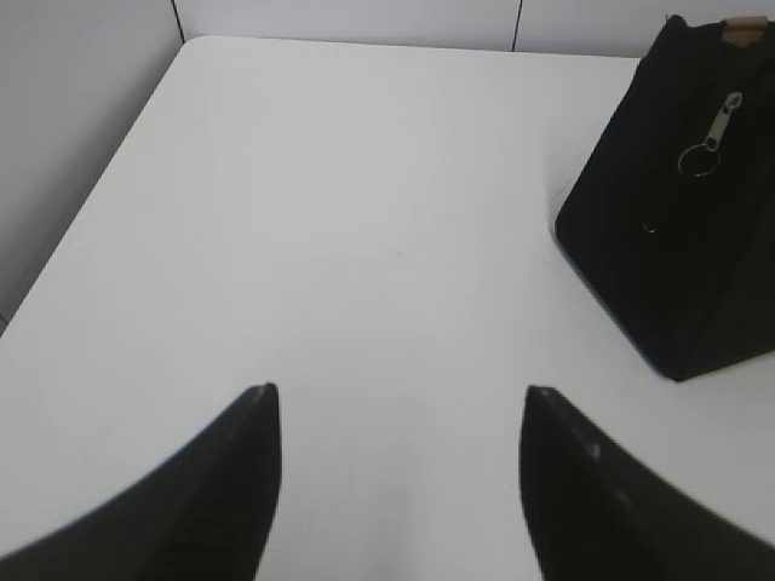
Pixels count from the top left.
**Is the bag at 666,220 inside 24 cm of the manipulator's finger tips?**
No.

